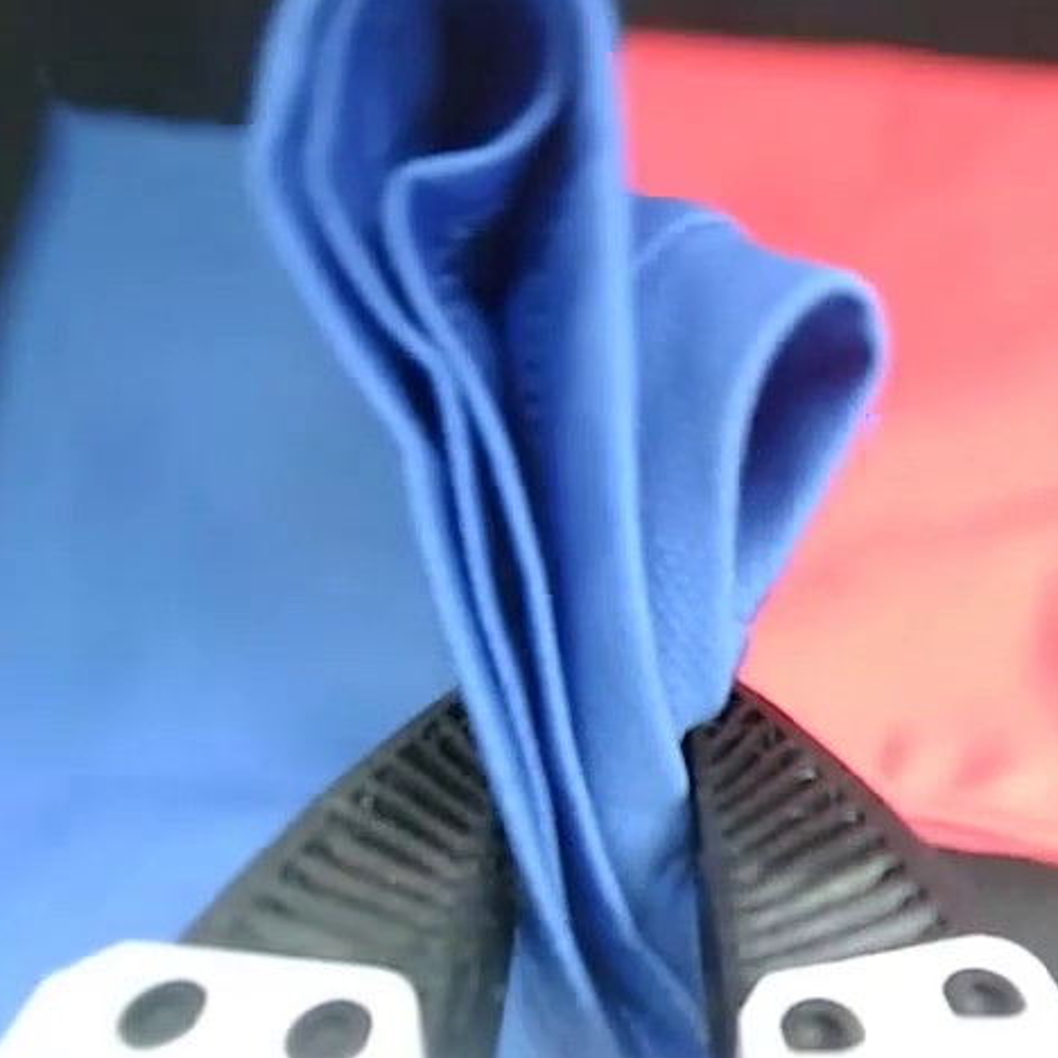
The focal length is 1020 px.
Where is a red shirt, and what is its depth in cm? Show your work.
Location: (1034, 480)
Endpoints: (957, 846), (1010, 66)
Apparent span = √((1010 − 957)² + (846 − 66)²) = 782 px
Real span ≈ 16.1 cm
Distance from the camera = focal length × real span / apparent span = 1020 × 16.1 / 782 = 21.0 cm
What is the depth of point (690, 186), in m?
0.213
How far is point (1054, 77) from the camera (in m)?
0.216
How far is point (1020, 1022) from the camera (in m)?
0.075
